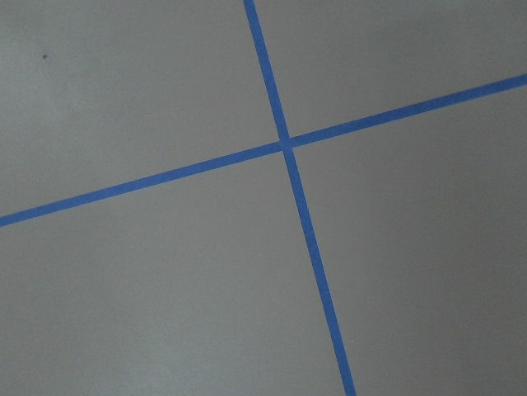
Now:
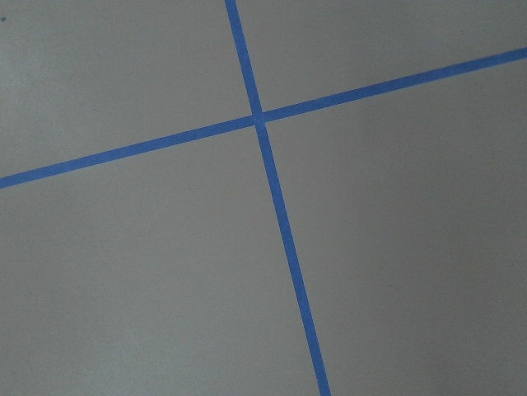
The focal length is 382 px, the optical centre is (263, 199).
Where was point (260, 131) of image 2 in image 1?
[288, 156]
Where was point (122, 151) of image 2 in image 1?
[157, 178]
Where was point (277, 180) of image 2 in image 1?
[304, 203]
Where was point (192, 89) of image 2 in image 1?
[221, 117]
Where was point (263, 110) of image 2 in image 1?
[291, 135]
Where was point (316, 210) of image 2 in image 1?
[343, 232]
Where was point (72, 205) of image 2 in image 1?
[112, 229]
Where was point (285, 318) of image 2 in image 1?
[314, 336]
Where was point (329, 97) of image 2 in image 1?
[355, 121]
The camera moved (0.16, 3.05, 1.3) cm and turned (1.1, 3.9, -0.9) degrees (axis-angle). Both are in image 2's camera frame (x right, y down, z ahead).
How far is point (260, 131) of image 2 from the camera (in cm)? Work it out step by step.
In image 1: (288, 156)
Lens distortion: small
Corrected for the turn = (288, 156) rotated by (-1.1, -3.9, 0.9) degrees = (263, 164)
Parallax in y = 164 - 131 = 33 px
Pixels from centre = 164 - 199 = -35 px
Depth = (focal length * move down - pixels from centre * move ahead) / parallax = (382 * 3.05 - (-35) * 1.3) / 33 = (1165.1 - (-45.5)) / 33 = 1210.6 / 33 = 36.7 cm
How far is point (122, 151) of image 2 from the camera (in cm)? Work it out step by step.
In image 1: (157, 178)
Lens distortion: small
Corrected for the turn = (157, 178) rotated by (-1.1, -3.9, 0.9) degrees = (129, 183)
Parallax in y = 183 - 151 = 32 px
Pixels from centre = 183 - 199 = -16 px
Depth = (focal length * move down - pixels from centre * move ahead) / parallax = (382 * 3.05 - (-16) * 1.3) / 32 = (1165.1 - (-20.8)) / 32 = 1185.9 / 32 = 37.1 cm
